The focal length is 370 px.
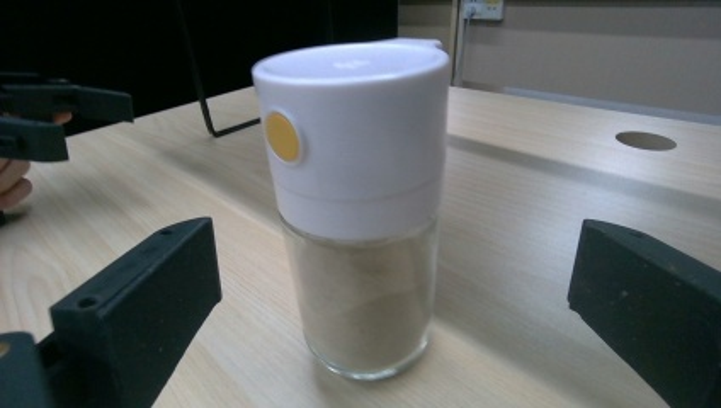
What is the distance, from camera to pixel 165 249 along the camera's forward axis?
73 mm

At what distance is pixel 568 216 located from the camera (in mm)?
262

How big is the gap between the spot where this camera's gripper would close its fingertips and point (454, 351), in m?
0.094

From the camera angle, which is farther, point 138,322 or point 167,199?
point 167,199

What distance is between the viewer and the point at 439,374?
164 millimetres

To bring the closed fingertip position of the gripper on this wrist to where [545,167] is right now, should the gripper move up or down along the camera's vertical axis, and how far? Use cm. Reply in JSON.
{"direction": "up", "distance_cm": 4.2}

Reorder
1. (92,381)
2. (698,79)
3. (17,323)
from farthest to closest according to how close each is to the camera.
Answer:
1. (698,79)
2. (17,323)
3. (92,381)

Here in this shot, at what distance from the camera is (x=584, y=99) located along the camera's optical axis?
1.449m

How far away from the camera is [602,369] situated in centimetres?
16.3

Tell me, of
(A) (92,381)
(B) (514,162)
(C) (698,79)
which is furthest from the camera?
(C) (698,79)

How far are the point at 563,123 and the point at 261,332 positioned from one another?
0.395 m

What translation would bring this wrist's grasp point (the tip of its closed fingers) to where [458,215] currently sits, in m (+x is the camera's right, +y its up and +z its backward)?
(0.063, 0.001, -0.156)

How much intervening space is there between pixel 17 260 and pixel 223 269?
0.464 ft

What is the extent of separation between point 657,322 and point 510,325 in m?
0.123

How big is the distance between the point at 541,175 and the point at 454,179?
73 millimetres

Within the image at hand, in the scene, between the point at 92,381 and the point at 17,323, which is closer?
the point at 92,381

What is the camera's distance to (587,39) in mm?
1358

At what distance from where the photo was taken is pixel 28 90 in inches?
10.58

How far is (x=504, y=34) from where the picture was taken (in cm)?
153.2

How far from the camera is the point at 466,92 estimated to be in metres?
0.531

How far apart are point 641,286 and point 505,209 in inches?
8.07

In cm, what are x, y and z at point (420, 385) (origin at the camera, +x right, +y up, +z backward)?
(2.7, -7.8, -16.1)

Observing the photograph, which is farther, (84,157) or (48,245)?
(84,157)

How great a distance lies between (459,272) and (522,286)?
3.5 cm

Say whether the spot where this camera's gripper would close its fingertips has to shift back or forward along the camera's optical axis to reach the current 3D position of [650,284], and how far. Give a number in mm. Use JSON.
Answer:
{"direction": "back", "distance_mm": 41}

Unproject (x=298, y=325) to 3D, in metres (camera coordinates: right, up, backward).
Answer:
(-0.031, -0.062, -0.190)

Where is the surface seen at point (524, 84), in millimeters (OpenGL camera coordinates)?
(704, 517, -1563)
